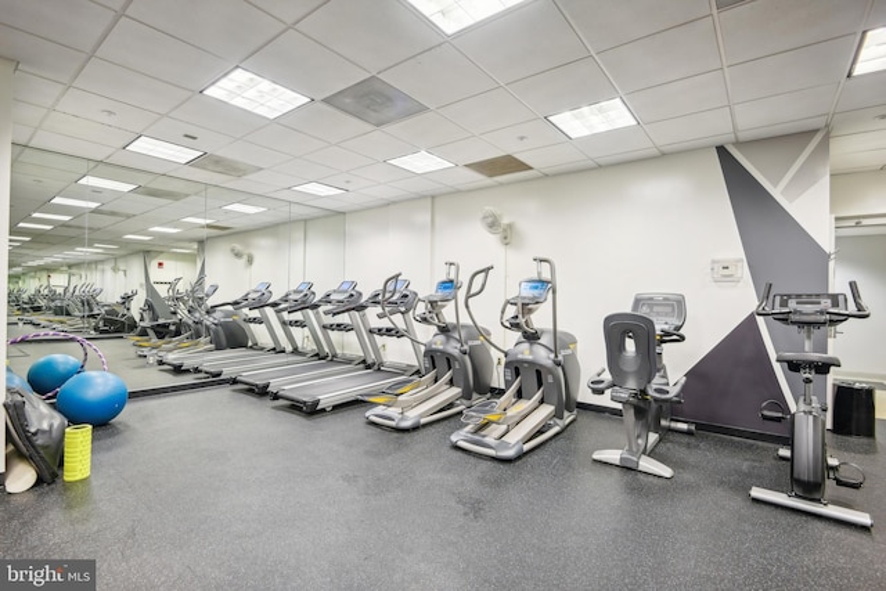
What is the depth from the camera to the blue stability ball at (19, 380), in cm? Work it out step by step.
Edges: (5, 369), (32, 391)
True span parallel to the image plane: about 28.0 cm
Apparent span = sqrt((32 - 5)^2 + (391 - 369)^2) = 35 px
Focal length: about 410 px
Depth = focal length * true span / apparent span = 410 * 28.0 / 35 = 328.0 cm
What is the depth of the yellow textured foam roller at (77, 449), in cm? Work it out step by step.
Edges: (78, 424), (76, 481)
True span parallel to the image plane: about 39.4 cm
Apparent span = sqrt((78 - 76)^2 + (481 - 424)^2) = 57 px
Depth = focal length * true span / apparent span = 410 * 39.4 / 57 = 283.4 cm
